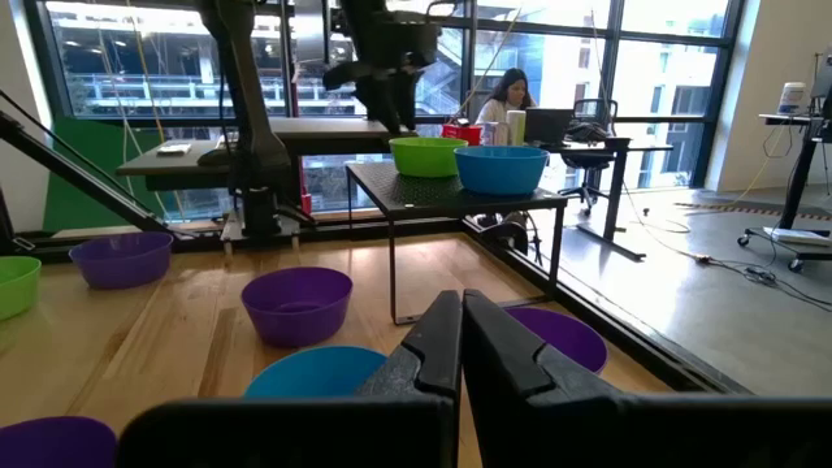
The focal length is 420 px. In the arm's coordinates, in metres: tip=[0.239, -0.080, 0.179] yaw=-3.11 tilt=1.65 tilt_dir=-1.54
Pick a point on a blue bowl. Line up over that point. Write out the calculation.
Blue bowl: pixel (501, 169)
Where the gripper would land: below the image
Error right in the image ≈ 0.078 m
Error up in the image ≈ 0.390 m
Image right, in the arm's axes = (cos(yaw), sin(yaw)) = (cos(-3.11), sin(-3.11)) = (-1.000, -0.032)
Image up, in the arm's axes = (-sin(yaw), cos(yaw)) = (0.032, -1.000)
Move = error right · image right + error up · image up = 0.078 · (-1.000, -0.032) + 0.390 · (0.032, -1.000) = (-0.066, -0.392) m
New position = tip + move = (0.239, -0.080) + (-0.066, -0.392) = (0.173, -0.472) m
Length of the move = √((-0.066)² + (-0.392)²) = 0.398 m
Already lined up (within 0.02 m)? 0.398 ≥ 0.02, so no
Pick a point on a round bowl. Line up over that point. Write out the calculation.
Round bowl: pixel (325, 371)
Where the gripper would land: below the image
Error right in the image ≈ -0.092 m
Error up in the image ≈ 0.206 m
Image right, in the arm's axes = (cos(yaw), sin(yaw)) = (cos(-3.11), sin(-3.11)) = (-1.000, -0.032)
Image up, in the arm's axes = (-sin(yaw), cos(yaw)) = (0.032, -1.000)
Move = error right · image right + error up · image up = -0.092 · (-1.000, -0.032) + 0.206 · (0.032, -1.000) = (0.099, -0.203) m
New position = tip + move = (0.239, -0.080) + (0.099, -0.203) = (0.338, -0.283) m
Length of the move = √(0.099² + (-0.203)²) = 0.226 m
Already lined up (within 0.02 m)? 0.226 ≥ 0.02, so no
